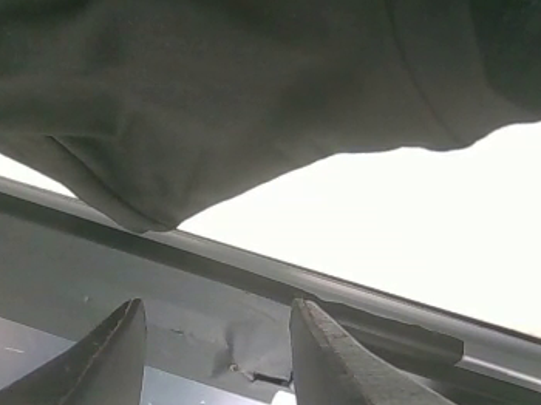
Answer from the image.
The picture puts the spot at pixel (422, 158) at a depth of 7 inches.
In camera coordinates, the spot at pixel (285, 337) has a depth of 12 inches.
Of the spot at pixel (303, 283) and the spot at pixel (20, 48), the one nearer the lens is the spot at pixel (20, 48).
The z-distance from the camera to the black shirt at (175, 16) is 6 inches.
